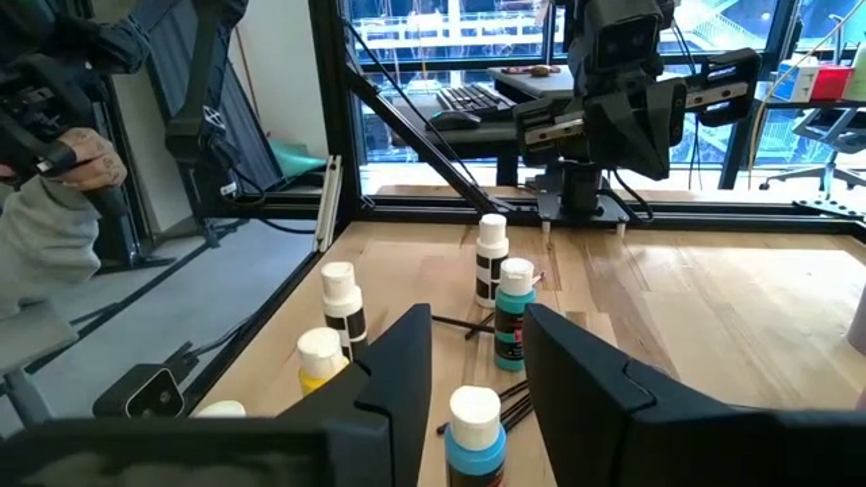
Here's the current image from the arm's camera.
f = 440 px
the on-screen vertical direction for getting the blue bottle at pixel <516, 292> to the white cap at pixel <476, 405> is down
the depth move for the white cap at pixel <476, 405> to reach the blue bottle, relative to the camera, is farther
